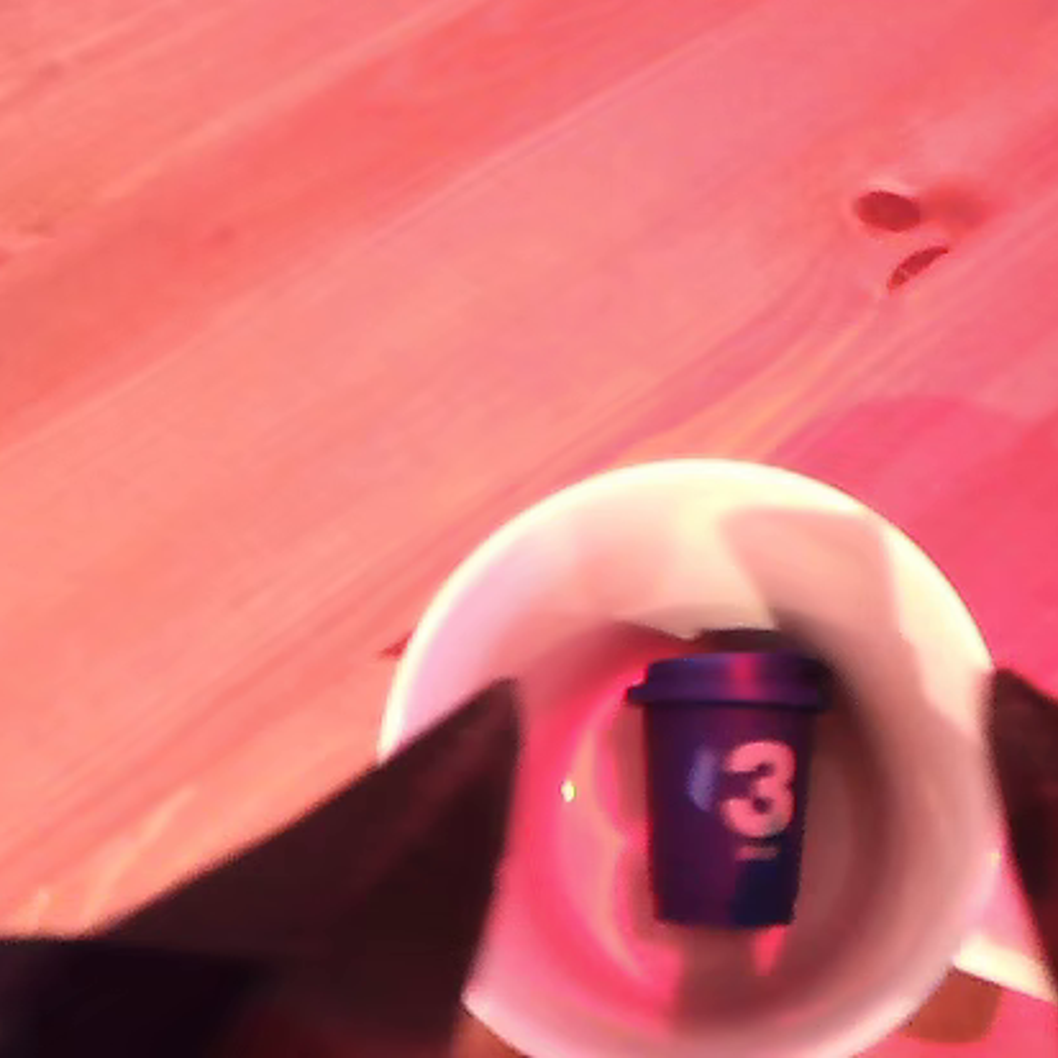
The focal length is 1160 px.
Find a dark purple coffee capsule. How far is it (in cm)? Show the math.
Pixel: (736, 785)
Edges: (727, 654), (727, 928)
Apparent size = 928 - 654 = 274 px
Real size ≈ 4.3 cm
Distance from the camera = focal length × real size / apparent size = 1160 × 4.3 / 274 = 18.2 cm
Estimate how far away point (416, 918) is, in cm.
10.1
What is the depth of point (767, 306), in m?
0.270
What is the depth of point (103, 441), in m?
0.256
